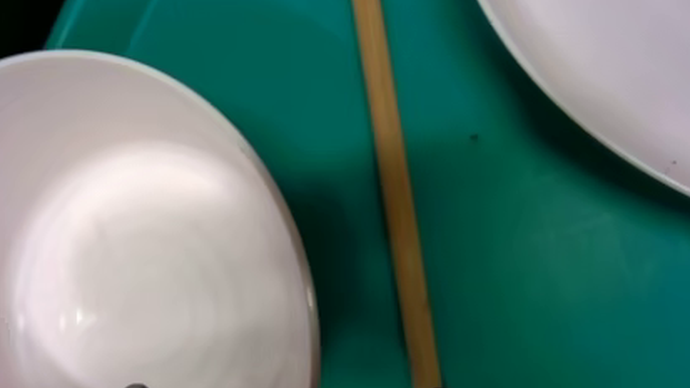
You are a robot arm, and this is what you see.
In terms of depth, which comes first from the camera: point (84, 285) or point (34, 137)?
point (34, 137)
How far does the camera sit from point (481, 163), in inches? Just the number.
6
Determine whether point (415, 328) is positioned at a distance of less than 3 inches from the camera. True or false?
False
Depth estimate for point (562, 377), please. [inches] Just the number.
5
